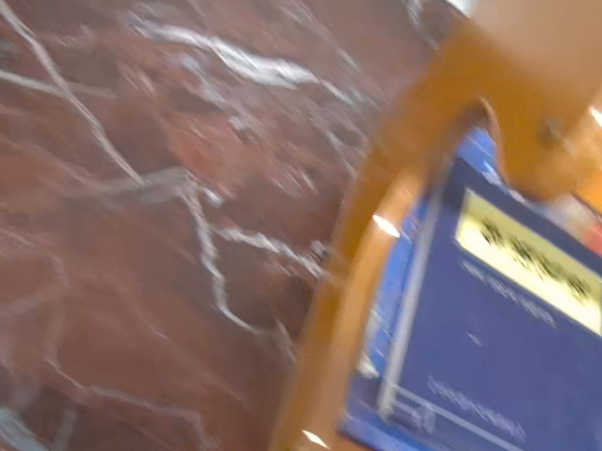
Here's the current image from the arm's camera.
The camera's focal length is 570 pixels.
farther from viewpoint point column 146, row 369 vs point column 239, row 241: point column 239, row 241
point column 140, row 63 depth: 303 mm
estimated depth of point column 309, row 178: 314 mm
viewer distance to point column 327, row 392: 204 mm
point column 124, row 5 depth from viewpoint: 319 mm
